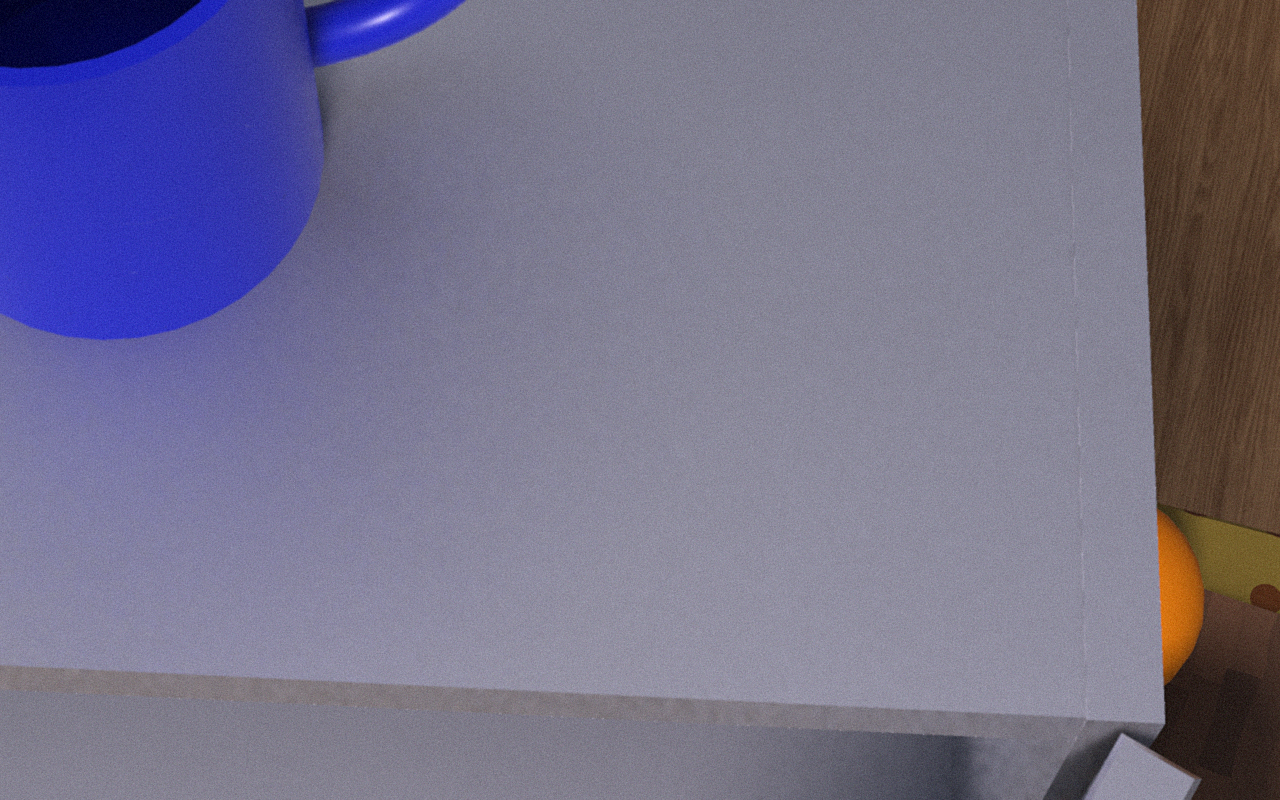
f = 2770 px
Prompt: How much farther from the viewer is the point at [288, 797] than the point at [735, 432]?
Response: Around 13.6 cm

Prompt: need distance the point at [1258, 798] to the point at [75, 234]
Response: Around 61.3 cm

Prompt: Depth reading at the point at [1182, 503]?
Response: Around 192.9 cm

